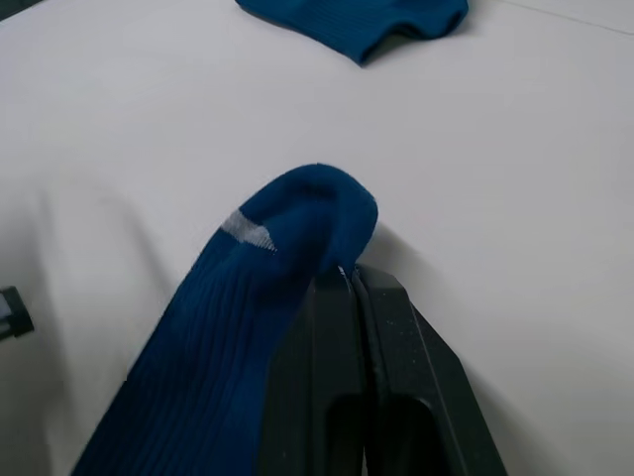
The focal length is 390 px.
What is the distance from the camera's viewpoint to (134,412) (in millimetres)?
102

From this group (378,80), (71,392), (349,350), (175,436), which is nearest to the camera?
(349,350)

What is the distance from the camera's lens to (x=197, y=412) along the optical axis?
0.321ft

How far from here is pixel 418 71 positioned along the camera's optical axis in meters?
0.194

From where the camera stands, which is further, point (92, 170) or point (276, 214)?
point (92, 170)

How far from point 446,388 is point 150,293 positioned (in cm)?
11.9

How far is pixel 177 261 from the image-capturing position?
153 millimetres

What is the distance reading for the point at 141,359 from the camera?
0.361 ft

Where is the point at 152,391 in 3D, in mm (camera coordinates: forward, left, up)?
(103, 44, -41)

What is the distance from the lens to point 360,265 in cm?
9.5

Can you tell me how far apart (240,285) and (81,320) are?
0.267ft

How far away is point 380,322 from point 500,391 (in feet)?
0.174

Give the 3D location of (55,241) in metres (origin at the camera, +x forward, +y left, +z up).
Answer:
(0.181, 0.122, -0.002)

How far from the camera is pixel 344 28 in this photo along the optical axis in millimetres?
228

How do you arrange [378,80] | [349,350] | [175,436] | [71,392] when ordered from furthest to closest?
[378,80] → [71,392] → [175,436] → [349,350]

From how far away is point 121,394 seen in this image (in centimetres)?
10.6

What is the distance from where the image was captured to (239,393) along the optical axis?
9.8 cm

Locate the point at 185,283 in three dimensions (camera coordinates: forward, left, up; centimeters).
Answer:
(12.1, 4.0, -1.4)

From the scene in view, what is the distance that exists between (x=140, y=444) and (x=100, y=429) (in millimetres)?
15

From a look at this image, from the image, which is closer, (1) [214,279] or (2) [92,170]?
(1) [214,279]

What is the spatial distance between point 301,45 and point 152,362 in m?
0.205

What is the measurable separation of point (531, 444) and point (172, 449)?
86 millimetres

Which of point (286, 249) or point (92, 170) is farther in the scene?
point (92, 170)
